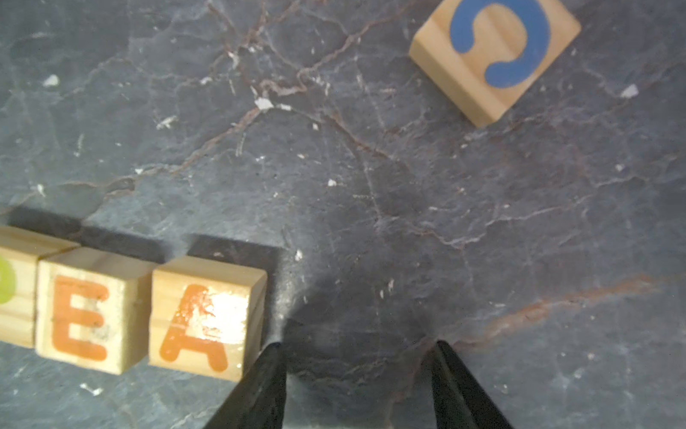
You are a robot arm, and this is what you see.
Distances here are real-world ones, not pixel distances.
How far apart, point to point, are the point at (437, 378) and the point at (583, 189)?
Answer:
71 mm
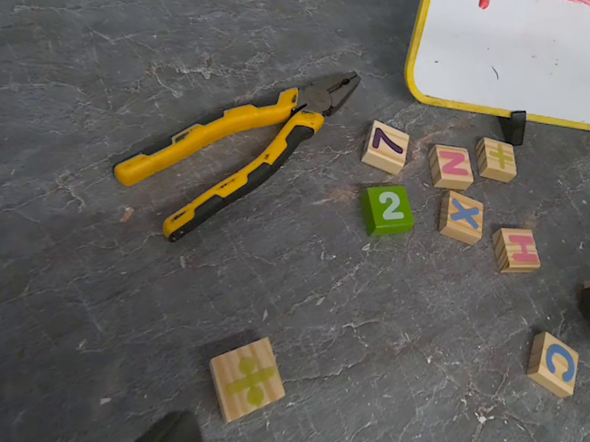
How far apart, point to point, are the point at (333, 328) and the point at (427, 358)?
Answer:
65 mm
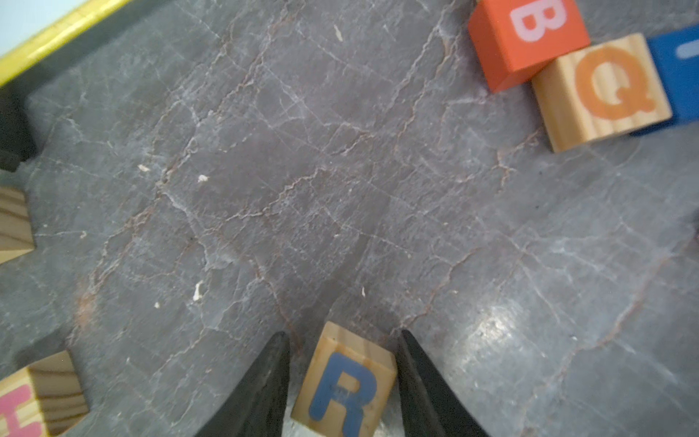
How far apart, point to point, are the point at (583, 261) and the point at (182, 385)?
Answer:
173 mm
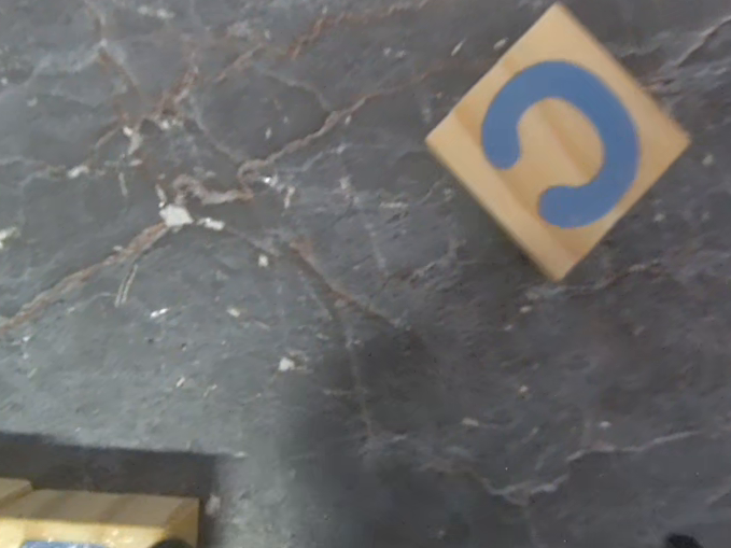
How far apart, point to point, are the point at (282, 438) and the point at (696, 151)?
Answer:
87 mm
